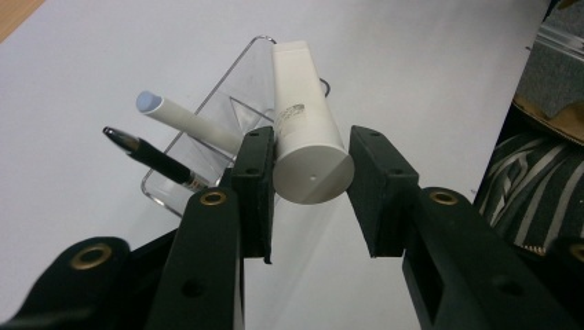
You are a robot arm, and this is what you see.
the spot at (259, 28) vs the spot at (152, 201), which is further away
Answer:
the spot at (259, 28)
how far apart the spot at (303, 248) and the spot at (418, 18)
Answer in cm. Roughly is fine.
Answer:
28 centimeters
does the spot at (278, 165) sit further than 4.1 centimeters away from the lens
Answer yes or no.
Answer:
yes
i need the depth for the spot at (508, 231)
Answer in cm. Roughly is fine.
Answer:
29 centimeters
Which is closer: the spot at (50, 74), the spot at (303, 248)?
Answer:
the spot at (303, 248)
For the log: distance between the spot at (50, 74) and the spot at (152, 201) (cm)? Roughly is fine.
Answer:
18 centimeters
